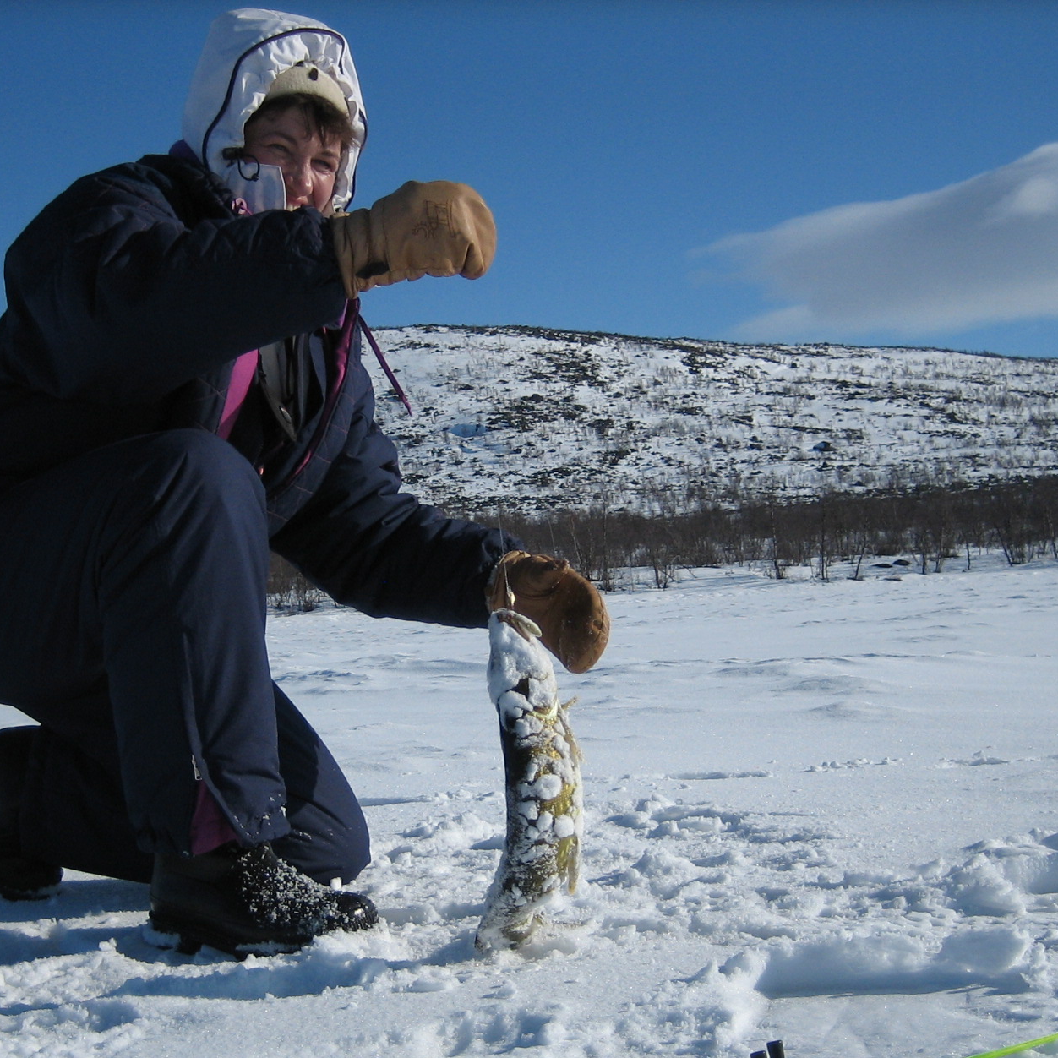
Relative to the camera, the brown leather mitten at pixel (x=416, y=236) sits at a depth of 1.37 metres.
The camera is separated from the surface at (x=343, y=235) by 1.40 metres.
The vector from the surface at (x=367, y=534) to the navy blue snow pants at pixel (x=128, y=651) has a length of 0.56 metres.
